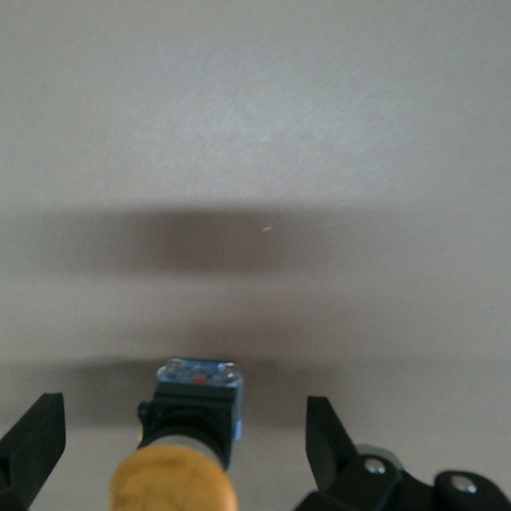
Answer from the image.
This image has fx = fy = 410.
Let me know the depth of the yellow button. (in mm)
116
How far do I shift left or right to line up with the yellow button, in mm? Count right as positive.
-5
